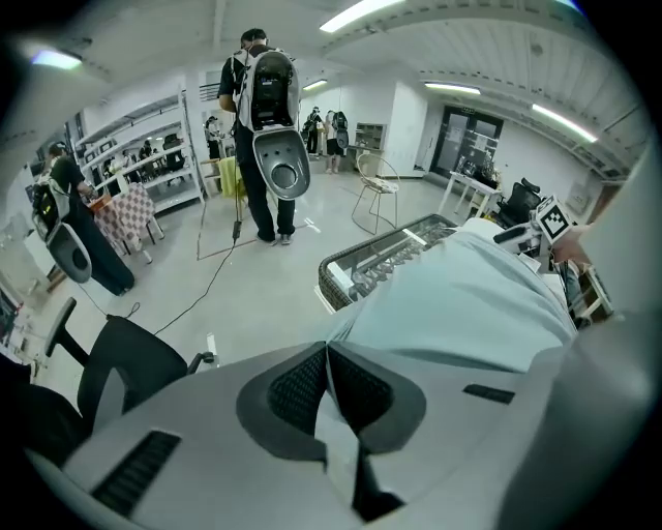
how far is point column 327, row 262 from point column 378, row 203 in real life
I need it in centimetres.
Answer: About 234.2 cm
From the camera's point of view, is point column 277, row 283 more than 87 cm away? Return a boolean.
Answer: True
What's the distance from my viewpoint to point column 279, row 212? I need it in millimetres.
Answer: About 1289 mm
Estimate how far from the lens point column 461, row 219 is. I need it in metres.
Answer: About 2.300 m
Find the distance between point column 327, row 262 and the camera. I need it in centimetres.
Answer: About 33.5 cm
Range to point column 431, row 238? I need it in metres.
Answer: About 0.466 m
